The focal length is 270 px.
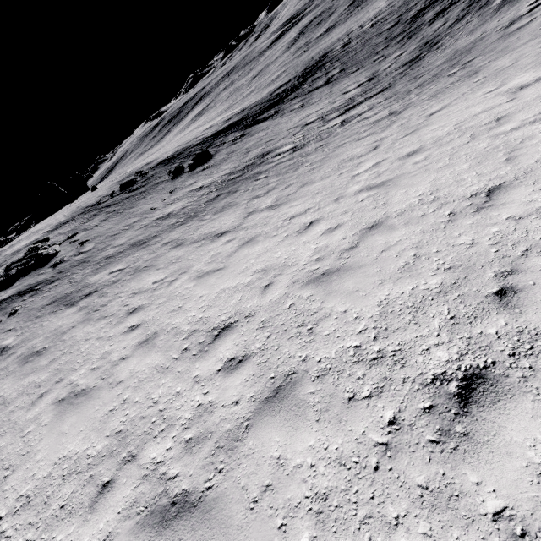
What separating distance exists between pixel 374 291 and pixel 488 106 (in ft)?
28.8

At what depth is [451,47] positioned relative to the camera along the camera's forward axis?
1627 centimetres

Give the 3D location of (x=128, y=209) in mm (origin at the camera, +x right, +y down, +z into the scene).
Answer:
(-11165, -4804, 21203)

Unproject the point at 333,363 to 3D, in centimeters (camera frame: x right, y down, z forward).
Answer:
(87, 127, 372)

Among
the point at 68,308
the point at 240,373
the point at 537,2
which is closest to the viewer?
the point at 240,373

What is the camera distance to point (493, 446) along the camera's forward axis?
2316 mm

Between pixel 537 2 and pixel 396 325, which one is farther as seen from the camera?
pixel 537 2

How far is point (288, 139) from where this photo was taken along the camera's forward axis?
19359 millimetres

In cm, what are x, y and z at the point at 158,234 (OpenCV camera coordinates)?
(-580, -186, 1401)

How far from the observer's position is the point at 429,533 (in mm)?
2086

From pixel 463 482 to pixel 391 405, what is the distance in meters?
0.81

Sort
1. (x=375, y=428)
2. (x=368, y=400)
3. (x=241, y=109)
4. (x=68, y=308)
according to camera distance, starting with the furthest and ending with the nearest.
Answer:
(x=241, y=109) → (x=68, y=308) → (x=368, y=400) → (x=375, y=428)

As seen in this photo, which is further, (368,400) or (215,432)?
(215,432)

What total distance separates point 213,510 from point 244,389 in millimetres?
1420

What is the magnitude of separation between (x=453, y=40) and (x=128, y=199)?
85.5ft

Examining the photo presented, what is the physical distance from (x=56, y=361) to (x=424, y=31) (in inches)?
1203

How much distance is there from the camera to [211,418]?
3900 mm

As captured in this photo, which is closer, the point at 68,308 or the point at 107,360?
the point at 107,360

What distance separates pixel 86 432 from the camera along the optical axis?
4812 millimetres

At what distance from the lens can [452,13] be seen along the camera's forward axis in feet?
65.3

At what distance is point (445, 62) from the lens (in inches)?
596

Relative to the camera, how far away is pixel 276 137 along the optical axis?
2125 centimetres

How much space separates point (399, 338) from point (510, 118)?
785 centimetres
